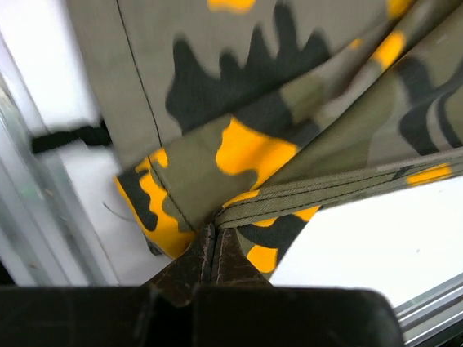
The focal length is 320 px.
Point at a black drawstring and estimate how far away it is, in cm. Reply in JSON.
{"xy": [94, 136], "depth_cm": 15.6}
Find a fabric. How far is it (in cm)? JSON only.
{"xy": [296, 128], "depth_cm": 18.0}
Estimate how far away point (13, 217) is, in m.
0.160
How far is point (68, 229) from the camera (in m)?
0.169
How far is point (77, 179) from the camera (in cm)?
16.3
